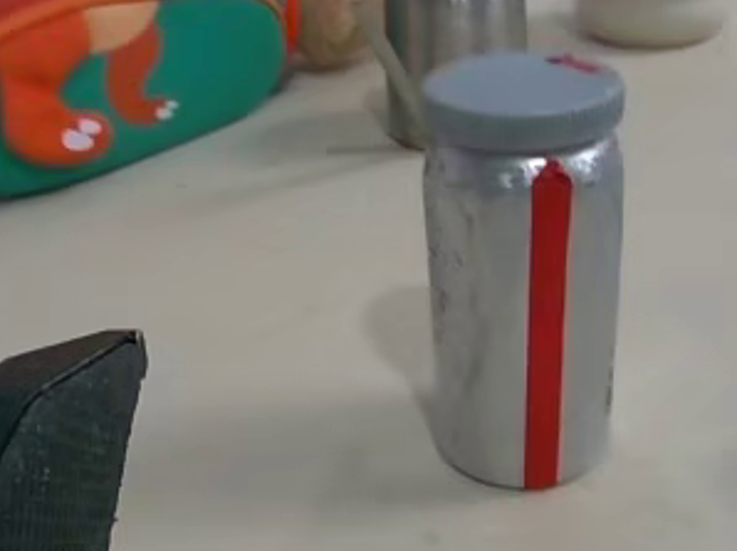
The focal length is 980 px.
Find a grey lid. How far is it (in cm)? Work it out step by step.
Location: (508, 102)
Endpoints: (426, 102), (624, 102)
Apparent span = 624 - 426 = 198 px
Real span ≈ 4.6 cm
Distance from the camera = focal length × real span / apparent span = 980 × 4.6 / 198 = 22.8 cm
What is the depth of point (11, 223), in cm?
48.9
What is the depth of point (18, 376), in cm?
8.1
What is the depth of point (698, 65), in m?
0.62
